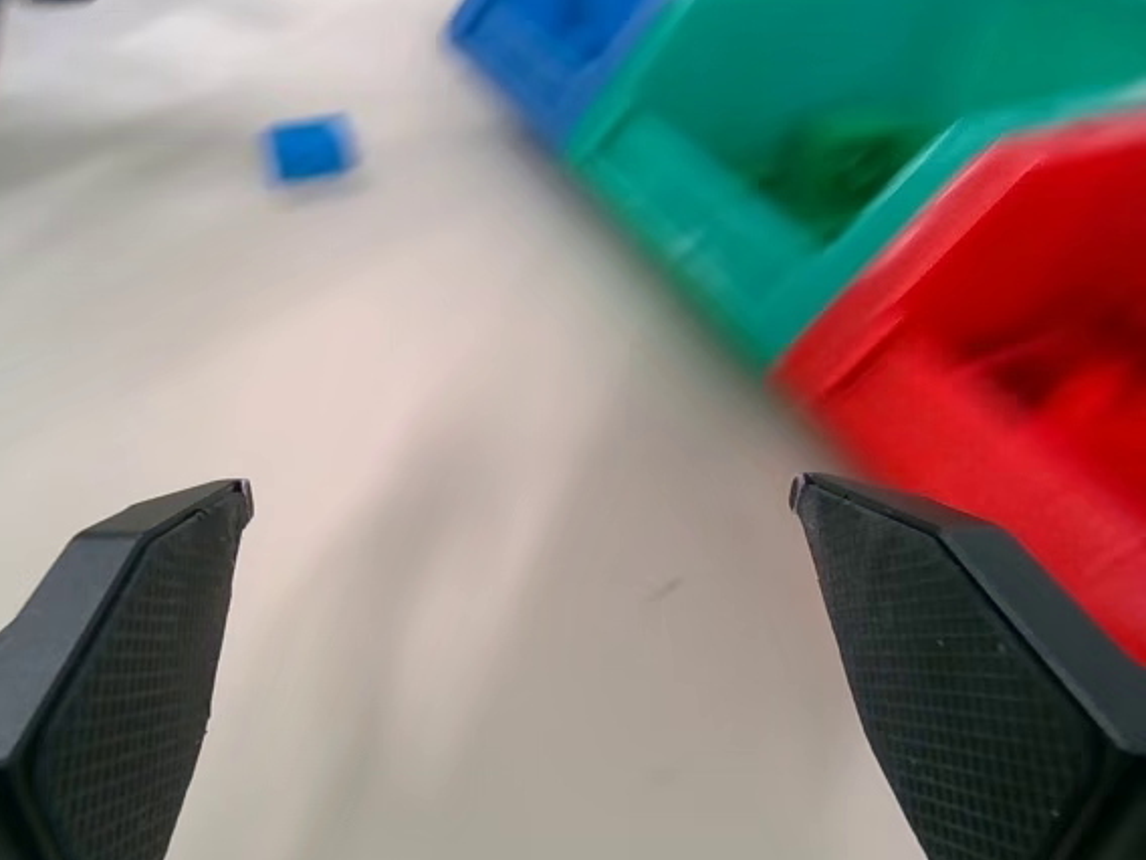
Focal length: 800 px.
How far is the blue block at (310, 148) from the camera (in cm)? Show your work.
Actual span ≈ 3.2 cm
Opposite edges: (268, 156), (352, 142)
Span in the image = √((352 - 268)² + (156 - 142)²) = 85 px
Depth = focal length × actual span / span in the image = 800 × 3.2 / 85 = 30.1 cm
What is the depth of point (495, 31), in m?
0.303
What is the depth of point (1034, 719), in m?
0.061
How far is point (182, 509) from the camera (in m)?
0.084
